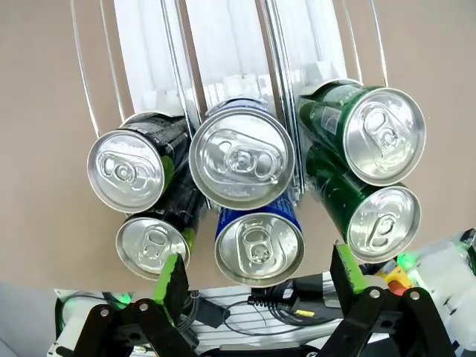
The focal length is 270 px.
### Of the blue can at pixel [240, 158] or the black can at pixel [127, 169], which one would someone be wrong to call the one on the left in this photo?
the blue can

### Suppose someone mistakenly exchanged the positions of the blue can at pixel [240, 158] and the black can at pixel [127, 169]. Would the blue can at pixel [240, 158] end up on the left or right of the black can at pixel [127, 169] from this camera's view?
left

